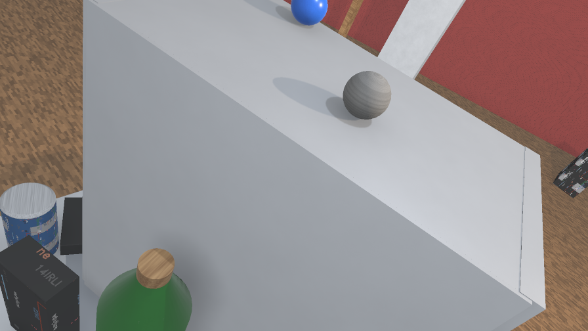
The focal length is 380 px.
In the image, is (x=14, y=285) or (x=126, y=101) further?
(x=14, y=285)

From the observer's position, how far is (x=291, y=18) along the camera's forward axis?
43.9cm

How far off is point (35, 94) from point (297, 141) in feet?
6.095

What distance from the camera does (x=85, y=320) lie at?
557 millimetres

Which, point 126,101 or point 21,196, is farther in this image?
point 21,196

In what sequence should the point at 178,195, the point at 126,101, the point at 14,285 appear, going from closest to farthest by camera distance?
the point at 126,101 → the point at 178,195 → the point at 14,285

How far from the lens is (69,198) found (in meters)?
0.655

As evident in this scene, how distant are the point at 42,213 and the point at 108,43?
1.084 ft

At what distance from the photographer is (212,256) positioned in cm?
38.4

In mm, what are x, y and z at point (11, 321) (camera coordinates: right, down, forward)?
(-377, 208, 506)

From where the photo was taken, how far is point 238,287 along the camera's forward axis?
1.265 ft

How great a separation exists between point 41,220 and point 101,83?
0.979 ft

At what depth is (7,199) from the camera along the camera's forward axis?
0.518 metres

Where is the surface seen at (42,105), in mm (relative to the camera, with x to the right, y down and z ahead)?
(-1103, -263, 1659)

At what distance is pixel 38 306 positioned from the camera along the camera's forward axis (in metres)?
0.417

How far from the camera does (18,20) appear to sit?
202.3 centimetres

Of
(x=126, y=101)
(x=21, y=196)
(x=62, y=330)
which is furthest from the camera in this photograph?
(x=21, y=196)

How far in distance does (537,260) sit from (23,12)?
262.9 cm

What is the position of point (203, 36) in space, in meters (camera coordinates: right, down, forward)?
(-0.079, -0.113, 0.332)

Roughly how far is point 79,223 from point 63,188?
0.925 meters

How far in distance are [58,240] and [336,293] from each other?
1.673ft

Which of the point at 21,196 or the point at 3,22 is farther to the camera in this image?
the point at 3,22

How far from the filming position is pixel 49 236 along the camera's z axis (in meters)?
0.566
